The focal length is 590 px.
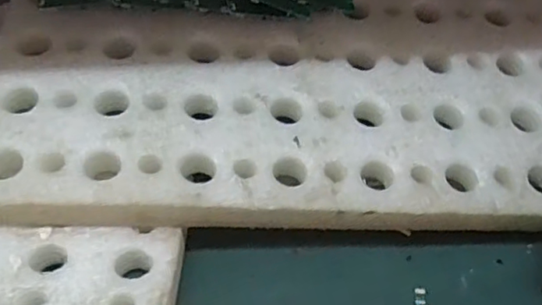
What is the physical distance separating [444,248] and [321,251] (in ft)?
0.34

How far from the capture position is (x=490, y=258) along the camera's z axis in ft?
1.59

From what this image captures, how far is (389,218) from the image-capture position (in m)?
0.46

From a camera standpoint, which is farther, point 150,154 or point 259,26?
point 259,26

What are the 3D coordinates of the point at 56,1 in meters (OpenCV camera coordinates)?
(-0.186, -0.130, 0.531)

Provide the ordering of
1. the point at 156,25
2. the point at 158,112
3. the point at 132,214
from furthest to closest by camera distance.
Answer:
1. the point at 156,25
2. the point at 158,112
3. the point at 132,214

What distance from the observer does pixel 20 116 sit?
464 millimetres

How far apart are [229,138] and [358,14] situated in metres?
0.19

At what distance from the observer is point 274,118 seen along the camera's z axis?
0.49m

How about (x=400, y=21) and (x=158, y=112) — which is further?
(x=400, y=21)

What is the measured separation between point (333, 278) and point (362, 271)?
0.080 feet

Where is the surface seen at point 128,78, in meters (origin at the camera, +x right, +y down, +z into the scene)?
(-0.117, -0.060, 0.496)

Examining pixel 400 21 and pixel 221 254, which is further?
pixel 400 21

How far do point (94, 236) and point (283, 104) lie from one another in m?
0.18

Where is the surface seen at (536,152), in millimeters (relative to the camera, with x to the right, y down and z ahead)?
(223, 0, 490)

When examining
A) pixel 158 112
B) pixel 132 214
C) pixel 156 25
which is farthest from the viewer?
pixel 156 25

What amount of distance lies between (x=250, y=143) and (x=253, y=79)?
65mm

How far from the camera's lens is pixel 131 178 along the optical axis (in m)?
0.44

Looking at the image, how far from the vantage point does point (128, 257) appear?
441mm

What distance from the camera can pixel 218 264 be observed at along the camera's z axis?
0.47 meters

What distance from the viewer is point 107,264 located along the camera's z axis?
1.412 ft

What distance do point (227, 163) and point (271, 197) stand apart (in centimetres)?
4.5

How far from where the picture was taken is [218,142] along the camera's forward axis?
0.47 meters
